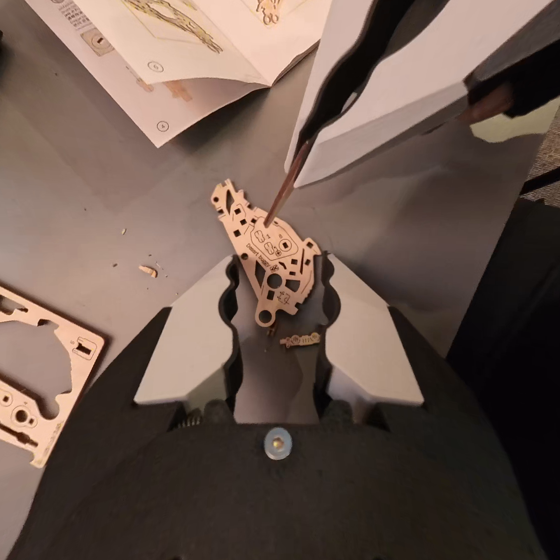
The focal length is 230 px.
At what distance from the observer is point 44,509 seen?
4.4 cm

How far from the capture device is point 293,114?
6.15 inches

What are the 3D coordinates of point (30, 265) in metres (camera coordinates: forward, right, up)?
(0.156, -0.166, 0.009)

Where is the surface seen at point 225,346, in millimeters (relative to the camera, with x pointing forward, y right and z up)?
(75, -17, -21)

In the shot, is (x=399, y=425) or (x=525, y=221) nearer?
(x=399, y=425)

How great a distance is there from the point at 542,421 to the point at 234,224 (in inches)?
8.24

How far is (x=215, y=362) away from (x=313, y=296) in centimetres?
9.3

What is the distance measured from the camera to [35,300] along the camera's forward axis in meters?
0.155

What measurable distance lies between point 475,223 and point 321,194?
100 mm

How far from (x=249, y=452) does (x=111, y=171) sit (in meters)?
0.187

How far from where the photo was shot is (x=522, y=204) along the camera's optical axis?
6.81 inches

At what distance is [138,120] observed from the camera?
132 mm

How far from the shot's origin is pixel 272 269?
151 millimetres

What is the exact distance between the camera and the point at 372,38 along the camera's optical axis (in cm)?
7.6

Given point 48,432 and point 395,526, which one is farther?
point 48,432

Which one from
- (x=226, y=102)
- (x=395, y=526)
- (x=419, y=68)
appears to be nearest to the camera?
(x=395, y=526)

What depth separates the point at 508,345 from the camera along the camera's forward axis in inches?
5.85

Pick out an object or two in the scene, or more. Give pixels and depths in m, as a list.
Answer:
- grey table [91, 212]: 0.157 m
